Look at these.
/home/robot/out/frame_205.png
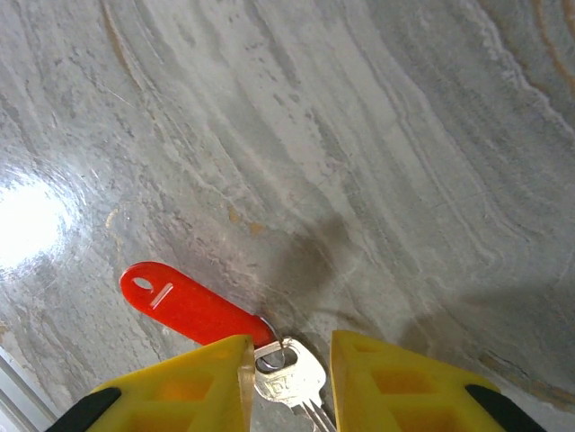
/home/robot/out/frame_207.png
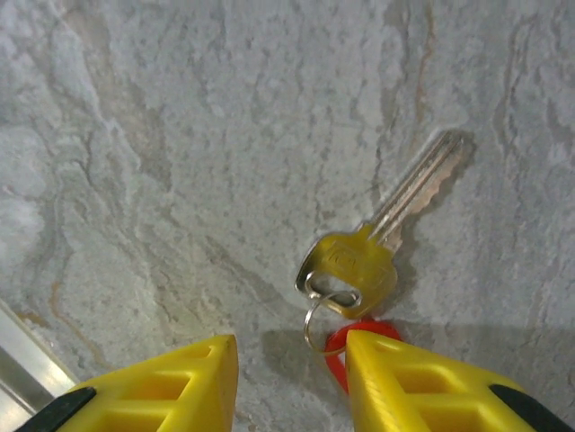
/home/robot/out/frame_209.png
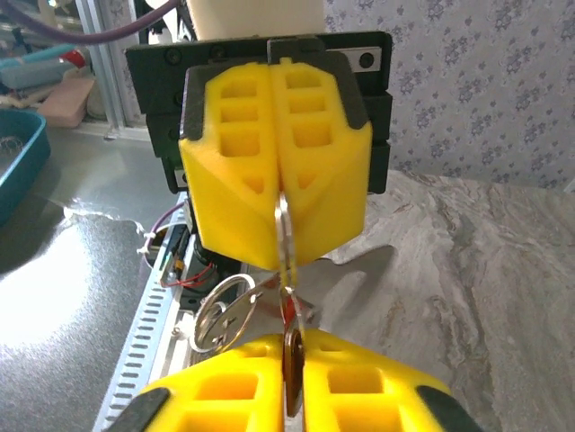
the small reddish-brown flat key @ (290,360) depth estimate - 8.3 cm
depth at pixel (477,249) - 58.4 cm
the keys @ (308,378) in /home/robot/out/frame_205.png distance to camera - 10.6 cm
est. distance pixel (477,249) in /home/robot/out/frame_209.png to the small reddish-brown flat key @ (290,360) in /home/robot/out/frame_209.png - 59.2 cm
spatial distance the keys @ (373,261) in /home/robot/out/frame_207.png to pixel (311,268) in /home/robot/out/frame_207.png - 1.6 cm
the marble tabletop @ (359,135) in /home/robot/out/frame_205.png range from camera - 7.9 cm
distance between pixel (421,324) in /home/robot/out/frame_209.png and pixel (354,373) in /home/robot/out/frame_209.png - 44.5 cm
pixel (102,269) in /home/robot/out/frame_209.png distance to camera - 46.9 cm
